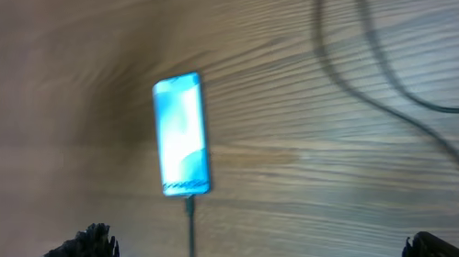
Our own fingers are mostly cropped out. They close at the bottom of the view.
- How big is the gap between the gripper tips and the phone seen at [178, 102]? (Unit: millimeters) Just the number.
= 333
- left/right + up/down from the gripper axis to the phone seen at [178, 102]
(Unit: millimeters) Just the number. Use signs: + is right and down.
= -119, 51
